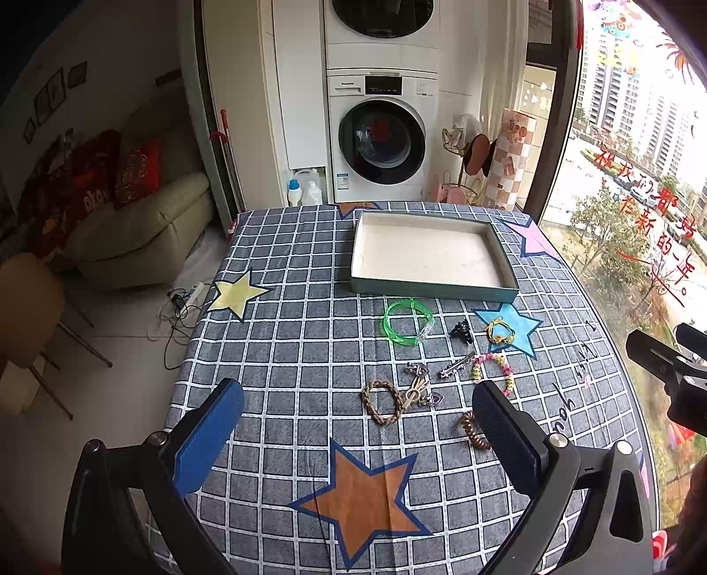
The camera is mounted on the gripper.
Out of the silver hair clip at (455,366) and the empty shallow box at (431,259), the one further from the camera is the empty shallow box.
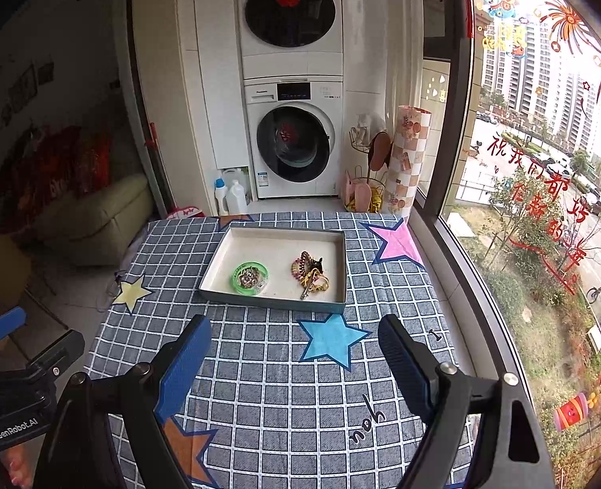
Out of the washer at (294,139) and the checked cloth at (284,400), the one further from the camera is the washer.
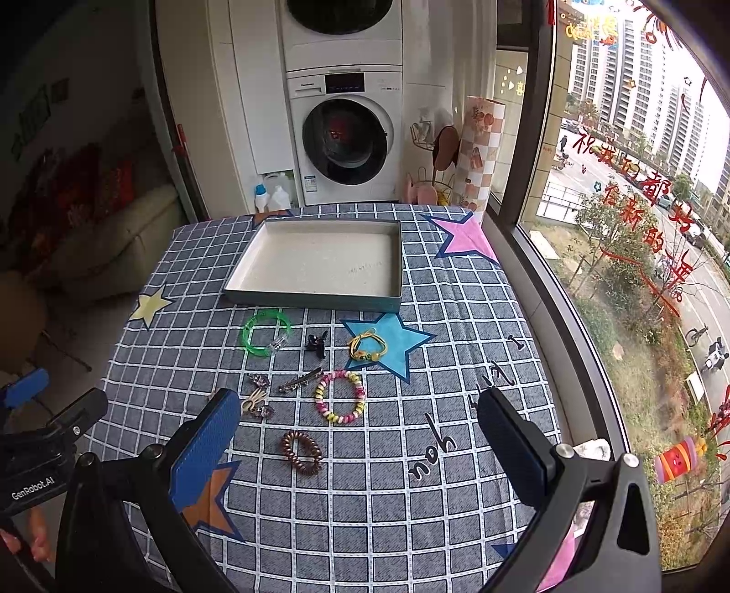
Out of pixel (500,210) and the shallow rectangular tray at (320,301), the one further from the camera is pixel (500,210).
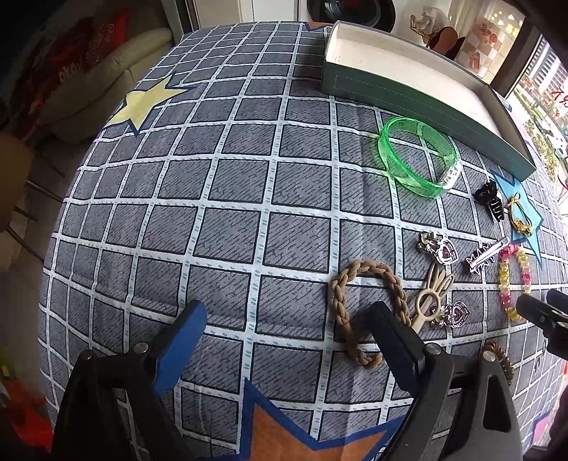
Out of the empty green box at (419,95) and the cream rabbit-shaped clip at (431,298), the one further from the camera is the empty green box.
